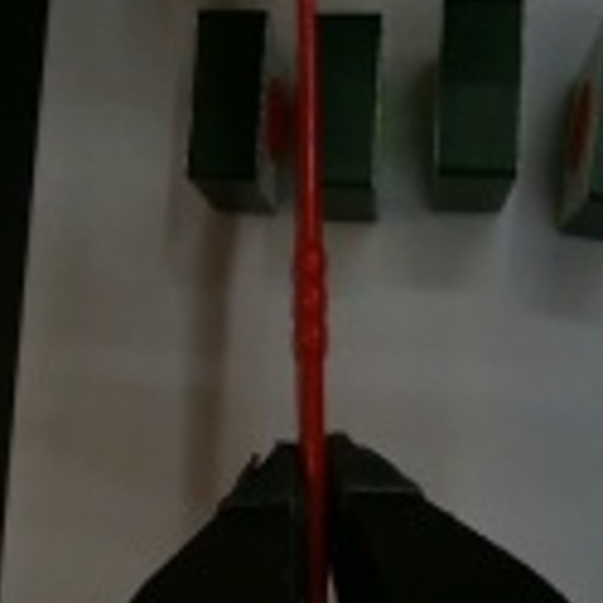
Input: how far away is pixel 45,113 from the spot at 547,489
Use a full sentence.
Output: The straight-line distance between the spot at 547,489 and pixel 45,113 is 7.3 inches.
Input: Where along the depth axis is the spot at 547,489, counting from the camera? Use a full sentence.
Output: The distance between the camera and the spot at 547,489 comes out to 8.9 inches.
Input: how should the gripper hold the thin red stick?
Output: gently, so it doesn't get crushed
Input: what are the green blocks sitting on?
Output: a plain, pale flat surface
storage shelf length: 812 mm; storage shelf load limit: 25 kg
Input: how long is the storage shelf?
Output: the storage shelf is 812 mm long.
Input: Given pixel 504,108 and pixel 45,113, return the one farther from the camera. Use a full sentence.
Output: When pixel 504,108 and pixel 45,113 are compared by camera distance, the farther is pixel 45,113.
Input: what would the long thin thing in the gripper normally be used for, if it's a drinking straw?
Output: a drinking straw is normally used for sipping drinks.
